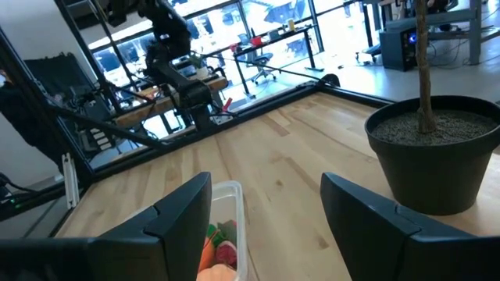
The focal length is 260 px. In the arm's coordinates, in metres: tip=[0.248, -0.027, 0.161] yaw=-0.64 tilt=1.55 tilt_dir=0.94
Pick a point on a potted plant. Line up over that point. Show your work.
Potted plant: at (450, 133)
Where the gripper would land: below the picture
Offset right in the picture ~ 0.169 m
Offset up in the picture ~ 0.142 m
Picture right, in the arm's axes = (cos(yaw), sin(yaw)) = (cos(-0.64), sin(-0.64)) = (0.802, -0.597)
Picture up, in the arm's axes = (-sin(yaw), cos(yaw)) = (0.597, 0.802)
Move = offset right * picture right + offset up * picture up = 0.169 * (0.802, -0.597) + 0.142 * (0.597, 0.802) = (0.220, 0.013) m
Goal = tip + move = (0.248, -0.027) + (0.220, 0.013) = (0.468, -0.014) m
Distance to move = sqrt(0.220**2 + 0.013**2) = 0.220 m
Lined up before the move (within 0.02 m)? 0.220 >= 0.02, so no
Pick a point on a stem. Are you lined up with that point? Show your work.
Stem: at (426, 116)
Where the gripper would land: below the picture
Offset right in the picture ~ 0.158 m
Offset up in the picture ~ 0.158 m
Picture right, in the arm's axes = (cos(yaw), sin(yaw)) = (cos(-0.64), sin(-0.64)) = (0.802, -0.597)
Picture up, in the arm's axes = (-sin(yaw), cos(yaw)) = (0.597, 0.802)
Move = offset right * picture right + offset up * picture up = 0.158 * (0.802, -0.597) + 0.158 * (0.597, 0.802) = (0.221, 0.032) m
Goal = tip + move = (0.248, -0.027) + (0.221, 0.032) = (0.469, 0.005) m
Distance to move = sqrt(0.221**2 + 0.032**2) = 0.223 m
Lined up (within 0.02 m)? 0.223 >= 0.02, so no
